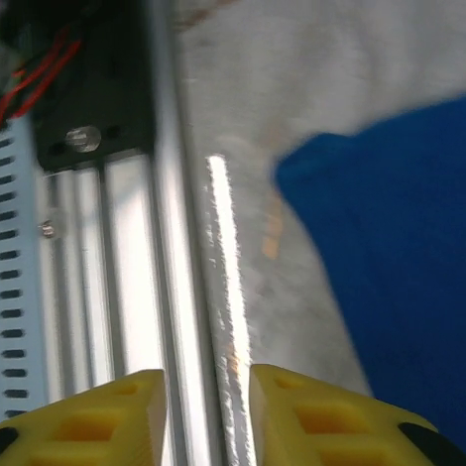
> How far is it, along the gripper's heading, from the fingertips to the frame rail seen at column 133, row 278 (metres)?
Approx. 0.092 metres.
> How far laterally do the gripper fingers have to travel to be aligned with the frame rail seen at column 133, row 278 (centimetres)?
Left by 3.4 centimetres.
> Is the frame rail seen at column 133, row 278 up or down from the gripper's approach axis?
Down.
